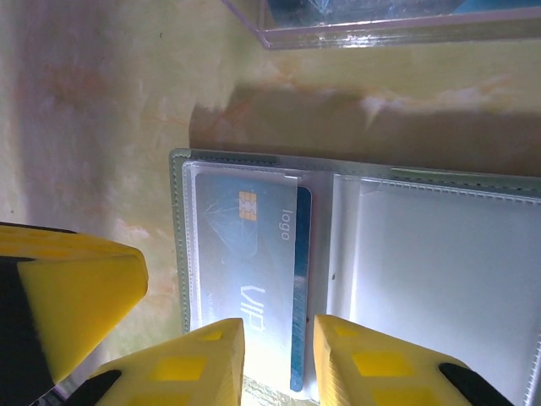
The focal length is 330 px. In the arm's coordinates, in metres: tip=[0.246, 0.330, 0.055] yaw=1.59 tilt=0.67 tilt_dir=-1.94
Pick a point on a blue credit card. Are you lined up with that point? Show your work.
Blue credit card: at (252, 233)
Where the gripper would land, going straight down: (328, 292)
Gap right in the image ≈ -0.031 m
Gap up in the image ≈ 0.019 m
Image right, in the arm's axes = (cos(yaw), sin(yaw)) = (cos(1.59), sin(1.59)) = (-0.019, 1.000)
Image up, in the arm's axes = (-sin(yaw), cos(yaw)) = (-1.000, -0.019)
Move = gap right * image right + gap up * image up = -0.031 * (-0.019, 1.000) + 0.019 * (-1.000, -0.019) = (-0.018, -0.031) m
Goal = tip + move = (0.246, 0.330) + (-0.018, -0.031) = (0.228, 0.299) m
Length of the move = sqrt((-0.018)^2 + (-0.031)^2) = 0.036 m
Lined up (within 0.02 m)? 0.036 >= 0.02, so no
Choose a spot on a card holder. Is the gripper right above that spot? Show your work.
Card holder: at (425, 257)
Where the gripper would land, going straight down: (328, 292)
Gap right in the image ≈ 0.030 m
Gap up in the image ≈ 0.018 m
Image right, in the arm's axes = (cos(yaw), sin(yaw)) = (cos(1.59), sin(1.59)) = (-0.019, 1.000)
Image up, in the arm's axes = (-sin(yaw), cos(yaw)) = (-1.000, -0.019)
Move = gap right * image right + gap up * image up = 0.030 * (-0.019, 1.000) + 0.018 * (-1.000, -0.019) = (-0.019, 0.030) m
Goal = tip + move = (0.246, 0.330) + (-0.019, 0.030) = (0.227, 0.360) m
Length of the move = sqrt((-0.019)^2 + 0.030^2) = 0.036 m
Lined up (within 0.02 m)? 0.036 >= 0.02, so no
